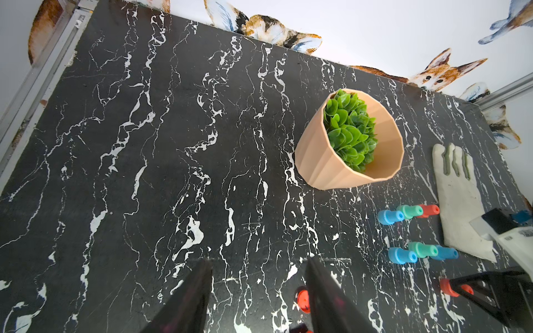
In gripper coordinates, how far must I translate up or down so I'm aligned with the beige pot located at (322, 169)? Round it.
down: 4 cm
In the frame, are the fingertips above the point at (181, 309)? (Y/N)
Y
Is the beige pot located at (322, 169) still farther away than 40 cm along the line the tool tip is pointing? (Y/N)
N
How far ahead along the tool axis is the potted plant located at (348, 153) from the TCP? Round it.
17 cm
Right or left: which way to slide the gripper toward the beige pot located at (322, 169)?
right
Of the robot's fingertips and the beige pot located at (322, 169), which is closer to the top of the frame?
the beige pot located at (322, 169)
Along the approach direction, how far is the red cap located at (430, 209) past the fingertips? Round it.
22 cm
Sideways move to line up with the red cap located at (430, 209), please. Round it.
right: 33 cm
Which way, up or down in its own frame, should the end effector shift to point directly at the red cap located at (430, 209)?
down
